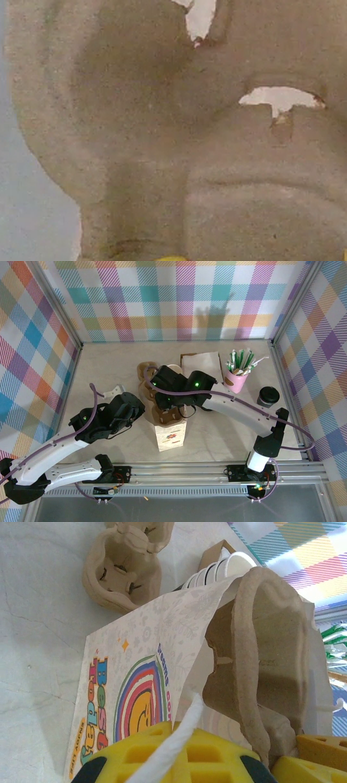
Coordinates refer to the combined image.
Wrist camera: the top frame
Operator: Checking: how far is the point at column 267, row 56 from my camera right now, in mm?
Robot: About 132 mm.
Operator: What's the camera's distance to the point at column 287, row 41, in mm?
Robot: Close to 131 mm.
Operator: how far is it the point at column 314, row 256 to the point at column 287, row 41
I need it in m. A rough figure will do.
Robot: 0.06 m or so.
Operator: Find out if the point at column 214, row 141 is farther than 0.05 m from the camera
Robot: yes
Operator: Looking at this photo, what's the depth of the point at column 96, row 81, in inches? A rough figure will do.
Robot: Around 4 in.
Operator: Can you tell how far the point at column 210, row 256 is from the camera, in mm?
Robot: Close to 94 mm.
